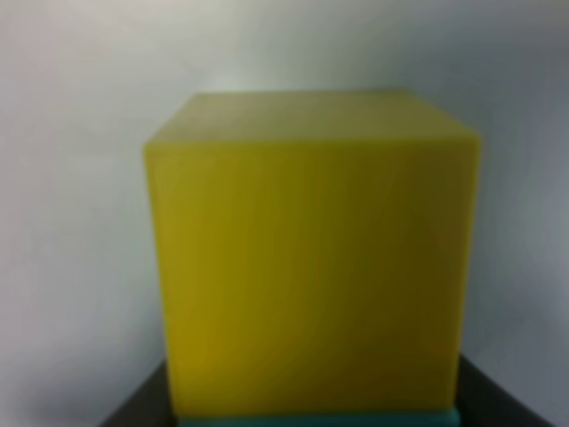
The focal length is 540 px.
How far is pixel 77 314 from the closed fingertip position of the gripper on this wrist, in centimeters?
5.5

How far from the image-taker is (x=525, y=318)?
0.458 feet

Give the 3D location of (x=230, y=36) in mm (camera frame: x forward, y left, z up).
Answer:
(113, 12, 37)

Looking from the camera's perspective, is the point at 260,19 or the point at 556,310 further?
the point at 556,310

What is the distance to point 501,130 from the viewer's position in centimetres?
12.2

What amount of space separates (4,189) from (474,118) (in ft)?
0.347

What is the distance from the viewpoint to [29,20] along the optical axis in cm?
11.0

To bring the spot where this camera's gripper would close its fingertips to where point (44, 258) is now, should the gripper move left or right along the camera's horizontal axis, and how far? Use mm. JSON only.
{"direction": "left", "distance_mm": 59}

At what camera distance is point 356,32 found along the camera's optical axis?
11.4cm

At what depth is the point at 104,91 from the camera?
11.5 cm

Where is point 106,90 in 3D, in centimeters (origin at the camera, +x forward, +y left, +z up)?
(11.5, 3.8, 2.6)

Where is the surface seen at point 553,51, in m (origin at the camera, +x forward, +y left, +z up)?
(0.117, -0.057, 0.035)

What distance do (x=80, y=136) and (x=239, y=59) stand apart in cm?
3.8

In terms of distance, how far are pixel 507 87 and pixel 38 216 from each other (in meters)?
0.108

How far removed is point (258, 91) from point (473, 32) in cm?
4.7

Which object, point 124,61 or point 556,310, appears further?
point 556,310

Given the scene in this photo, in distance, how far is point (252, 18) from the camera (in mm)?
112

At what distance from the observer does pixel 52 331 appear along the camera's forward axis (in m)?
0.135

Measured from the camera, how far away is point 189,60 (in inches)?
4.49

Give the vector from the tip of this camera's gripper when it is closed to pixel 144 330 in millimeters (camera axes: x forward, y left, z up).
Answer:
(16, 38, 1)

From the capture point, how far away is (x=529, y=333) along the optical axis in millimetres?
141

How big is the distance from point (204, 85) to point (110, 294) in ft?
0.183

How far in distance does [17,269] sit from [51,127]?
1.41 inches
